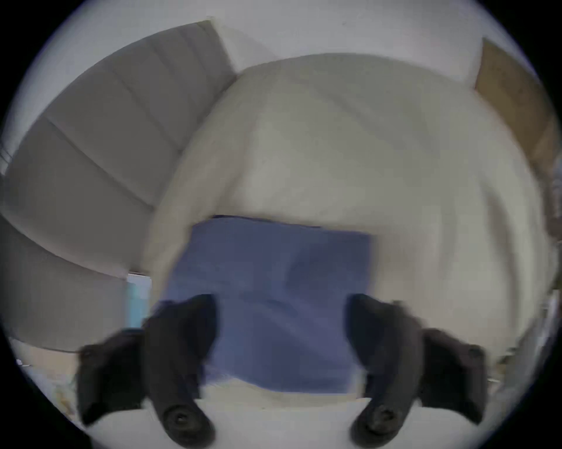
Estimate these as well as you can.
Pixel (376, 235) sits 207 millimeters from the camera.
Going straight from pixel (376, 235) to pixel (418, 292) covers 106 millimeters.
Compared with pixel (403, 177), pixel (187, 185) is farther from the lens by 80 millimeters.
